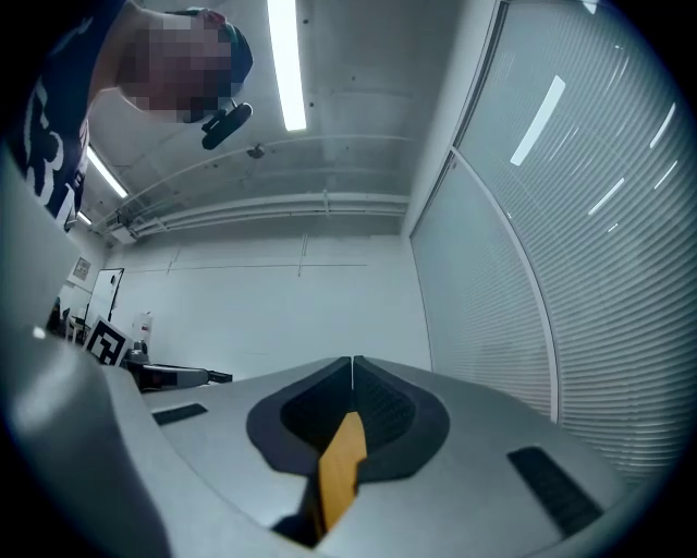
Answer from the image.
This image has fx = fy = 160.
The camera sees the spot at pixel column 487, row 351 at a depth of 72 cm.
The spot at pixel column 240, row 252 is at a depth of 213 cm.
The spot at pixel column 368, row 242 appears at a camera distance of 226 cm.
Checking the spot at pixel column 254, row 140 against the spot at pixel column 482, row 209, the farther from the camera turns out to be the spot at pixel column 254, row 140.
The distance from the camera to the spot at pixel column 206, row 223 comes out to 193 cm.
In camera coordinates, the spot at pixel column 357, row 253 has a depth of 217 cm.
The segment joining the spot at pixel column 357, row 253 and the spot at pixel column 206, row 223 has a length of 233 cm.
